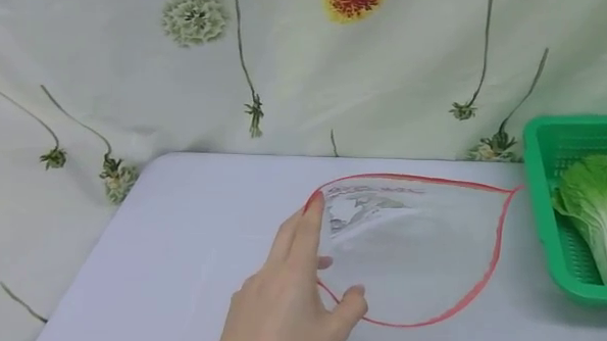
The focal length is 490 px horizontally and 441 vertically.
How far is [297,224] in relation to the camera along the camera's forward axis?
37.3 centimetres

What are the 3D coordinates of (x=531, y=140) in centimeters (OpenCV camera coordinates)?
(27.8, -3.9, 57.4)

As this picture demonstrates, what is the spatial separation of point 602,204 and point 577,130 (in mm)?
121

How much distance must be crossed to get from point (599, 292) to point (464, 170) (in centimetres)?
28.7

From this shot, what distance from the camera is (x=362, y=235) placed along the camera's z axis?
641 mm

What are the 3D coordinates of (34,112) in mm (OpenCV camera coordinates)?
(-328, -82, 645)

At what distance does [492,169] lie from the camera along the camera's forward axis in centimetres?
69.6

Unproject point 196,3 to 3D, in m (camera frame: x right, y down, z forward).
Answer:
(-0.117, -0.202, 0.538)

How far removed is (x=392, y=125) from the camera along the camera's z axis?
66.6 cm

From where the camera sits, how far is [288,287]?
13.13 inches

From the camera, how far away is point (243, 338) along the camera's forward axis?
1.050ft

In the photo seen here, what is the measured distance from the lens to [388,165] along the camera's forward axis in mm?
753

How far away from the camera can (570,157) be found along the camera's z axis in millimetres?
601

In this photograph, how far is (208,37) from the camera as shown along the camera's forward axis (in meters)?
0.583

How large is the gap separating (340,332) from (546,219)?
0.293 metres
